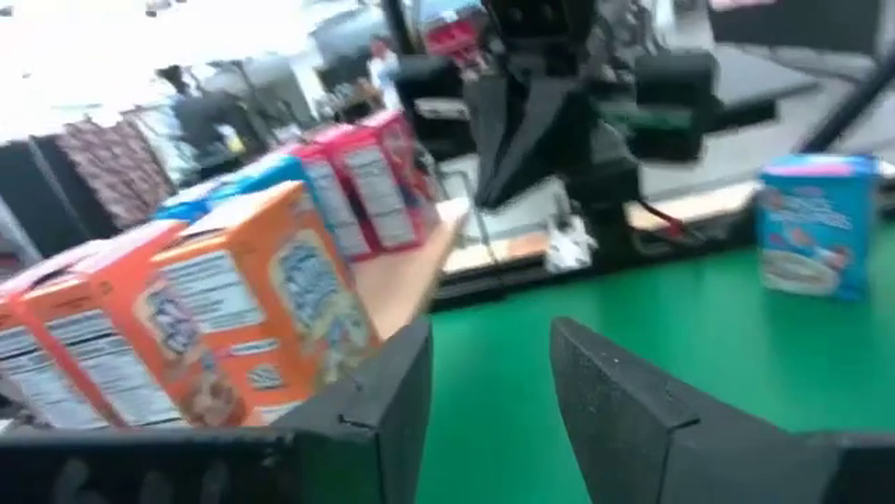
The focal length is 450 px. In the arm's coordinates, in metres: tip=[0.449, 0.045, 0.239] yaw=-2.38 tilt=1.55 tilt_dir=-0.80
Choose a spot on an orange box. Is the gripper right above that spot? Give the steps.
Orange box: pixel (256, 272)
Going straight down, the gripper lands: below the image
Offset right in the image ≈ -0.098 m
Offset up in the image ≈ 0.088 m
Image right, in the arm's axes = (cos(yaw), sin(yaw)) = (cos(-2.38), sin(-2.38)) = (-0.724, -0.690)
Image up, in the arm's axes = (-sin(yaw), cos(yaw)) = (0.690, -0.724)
Move = offset right × image right + offset up × image up = -0.098 × (-0.724, -0.690) + 0.088 × (0.690, -0.724) = (0.132, 0.004) m
Goal = tip + move = (0.449, 0.045) + (0.132, 0.004) = (0.581, 0.049) m
Distance to move = √(0.132² + 0.004²) = 0.132 m
Lined up (within 0.02 m)? 0.132 ≥ 0.02, so no
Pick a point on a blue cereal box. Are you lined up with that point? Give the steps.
Blue cereal box: pixel (818, 193)
Going straight down, the gripper lands: below the image
Offset right in the image ≈ 0.270 m
Offset up in the image ≈ 0.270 m
Image right, in the arm's axes = (cos(yaw), sin(yaw)) = (cos(-2.38), sin(-2.38)) = (-0.724, -0.690)
Image up, in the arm's axes = (-sin(yaw), cos(yaw)) = (0.690, -0.724)
Move = offset right × image right + offset up × image up = 0.270 × (-0.724, -0.690) + 0.270 × (0.690, -0.724) = (-0.009, -0.382) m
Goal = tip + move = (0.449, 0.045) + (-0.009, -0.382) = (0.440, -0.337) m
Distance to move = √((-0.009)² + (-0.382)²) = 0.382 m
Lined up (within 0.02 m)? 0.382 ≥ 0.02, so no
